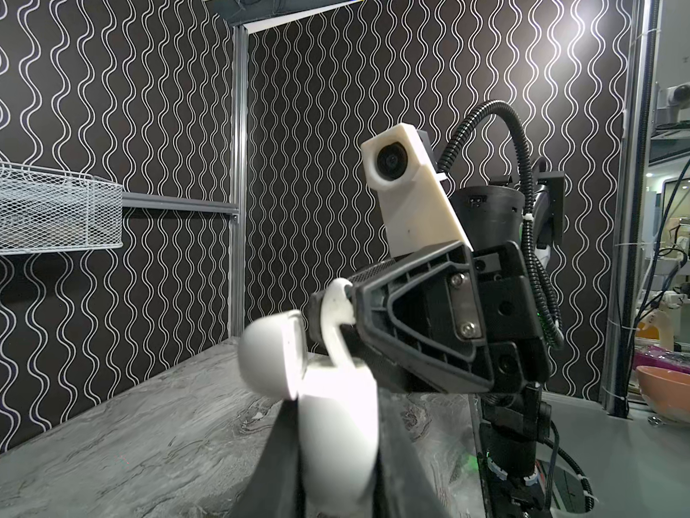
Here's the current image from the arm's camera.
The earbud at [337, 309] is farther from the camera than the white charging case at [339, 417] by 2.9 cm.
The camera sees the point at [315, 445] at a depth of 6.8 cm.
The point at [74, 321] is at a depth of 57.8 cm.
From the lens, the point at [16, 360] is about 50.3 cm away.
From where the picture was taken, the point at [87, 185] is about 45.3 cm away.
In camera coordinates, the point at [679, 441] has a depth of 57.0 cm.
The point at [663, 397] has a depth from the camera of 62.8 cm.
